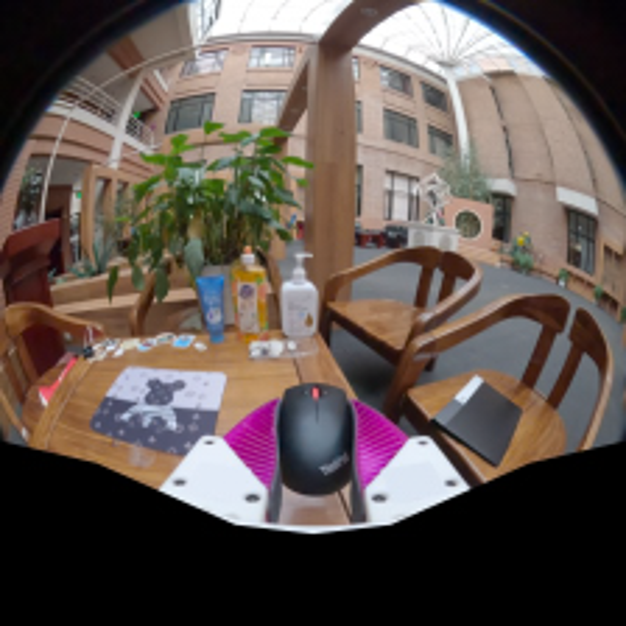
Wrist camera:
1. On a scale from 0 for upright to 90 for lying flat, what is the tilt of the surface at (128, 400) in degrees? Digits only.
89
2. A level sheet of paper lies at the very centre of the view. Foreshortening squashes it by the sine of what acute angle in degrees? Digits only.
23
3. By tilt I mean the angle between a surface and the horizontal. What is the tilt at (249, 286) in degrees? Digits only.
88
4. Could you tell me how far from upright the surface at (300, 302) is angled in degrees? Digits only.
3
